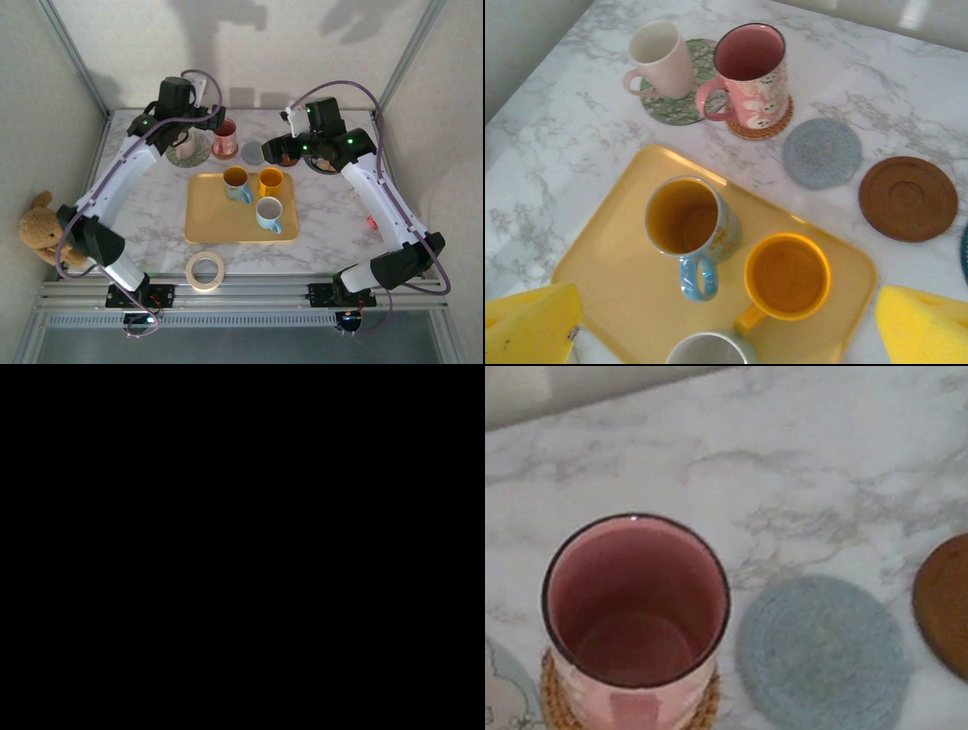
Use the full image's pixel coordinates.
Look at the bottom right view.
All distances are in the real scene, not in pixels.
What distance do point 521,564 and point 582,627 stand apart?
0.09m

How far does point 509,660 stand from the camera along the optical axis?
1.420 ft

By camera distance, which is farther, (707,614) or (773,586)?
(773,586)

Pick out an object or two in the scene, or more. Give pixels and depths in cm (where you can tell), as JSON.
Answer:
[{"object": "pink cup", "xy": [635, 618], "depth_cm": 44.0}, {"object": "woven coaster", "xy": [681, 725]}, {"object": "grey coaster", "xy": [824, 657], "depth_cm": 45.6}]

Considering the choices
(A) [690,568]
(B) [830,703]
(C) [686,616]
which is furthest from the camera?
(B) [830,703]

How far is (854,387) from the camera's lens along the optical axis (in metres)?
0.57

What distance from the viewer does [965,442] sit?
0.56 metres

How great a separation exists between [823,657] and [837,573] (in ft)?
0.20

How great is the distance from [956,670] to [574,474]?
278 mm

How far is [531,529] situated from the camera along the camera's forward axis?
18.83 inches

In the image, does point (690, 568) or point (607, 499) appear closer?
point (690, 568)

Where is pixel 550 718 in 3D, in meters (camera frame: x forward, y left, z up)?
(0.418, 0.104, -0.100)

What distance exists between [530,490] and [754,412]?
0.584ft

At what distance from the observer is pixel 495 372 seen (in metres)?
0.48

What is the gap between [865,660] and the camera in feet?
1.50

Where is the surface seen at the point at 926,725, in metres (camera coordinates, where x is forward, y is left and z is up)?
(0.450, -0.115, -0.104)

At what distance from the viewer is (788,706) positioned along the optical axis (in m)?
0.44

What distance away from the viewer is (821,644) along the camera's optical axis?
18.09 inches
